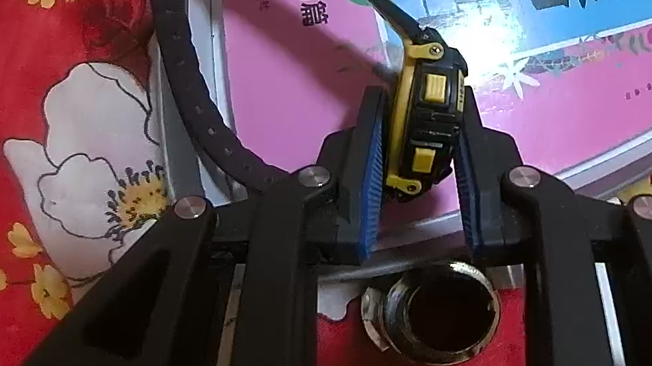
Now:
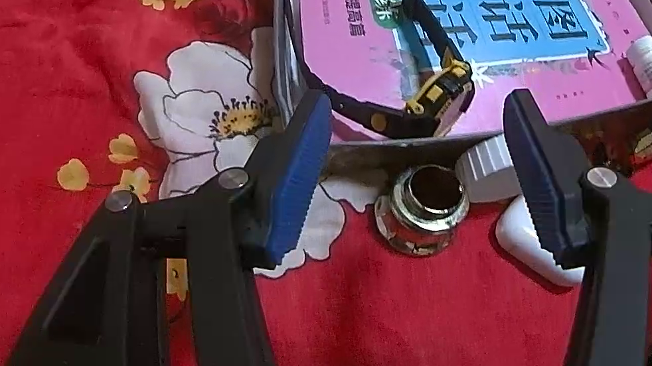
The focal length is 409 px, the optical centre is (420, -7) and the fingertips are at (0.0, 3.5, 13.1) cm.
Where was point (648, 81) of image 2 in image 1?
out of view
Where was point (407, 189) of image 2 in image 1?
[402, 319]
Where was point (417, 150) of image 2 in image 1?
[412, 249]
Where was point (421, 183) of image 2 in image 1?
[421, 317]
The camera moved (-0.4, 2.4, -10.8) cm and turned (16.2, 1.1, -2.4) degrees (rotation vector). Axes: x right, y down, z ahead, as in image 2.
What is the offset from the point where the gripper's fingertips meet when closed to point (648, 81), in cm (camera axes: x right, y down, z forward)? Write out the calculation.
Same point in image 1: out of view, so can't triangulate
Depth by eye ~ 25.7 cm
Right of the camera ~ 16.4 cm
Down from the camera ~ 6.4 cm
From the fingertips = (right, down, depth) - fingertips = (16.4, 6.4, 25.7) - (0.0, 3.5, 13.1) = (16.4, 2.9, 12.6) cm
If I closed now, would that point be between the fingertips? no
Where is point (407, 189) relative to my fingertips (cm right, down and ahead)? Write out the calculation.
Same point in image 1: (402, 319)
Lens distortion: too large to triangulate
Depth by eye ~ 16.4 cm
Right of the camera ~ -0.6 cm
Down from the camera ~ 8.6 cm
From the fingertips = (right, down, depth) - fingertips = (-0.6, 8.6, 16.4) - (0.0, 3.5, 13.1) = (-0.6, 5.1, 3.3) cm
If I closed now, would that point be between the fingertips? no
